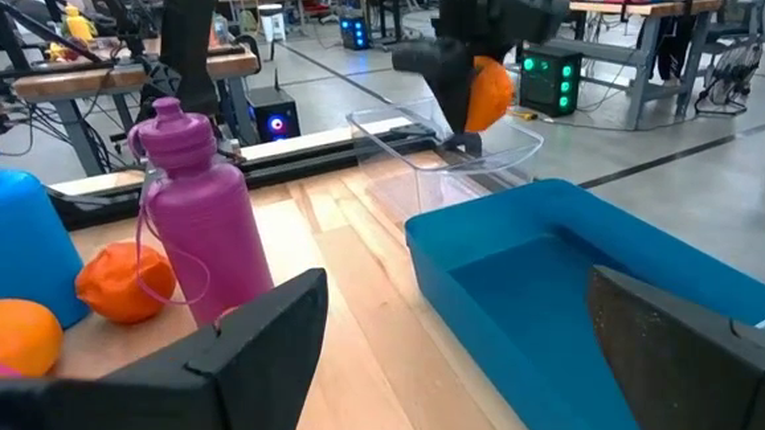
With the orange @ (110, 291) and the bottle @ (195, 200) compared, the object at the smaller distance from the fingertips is the bottle.
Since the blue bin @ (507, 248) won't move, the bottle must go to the right in the image to meet it.
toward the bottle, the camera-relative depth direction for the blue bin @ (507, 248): closer
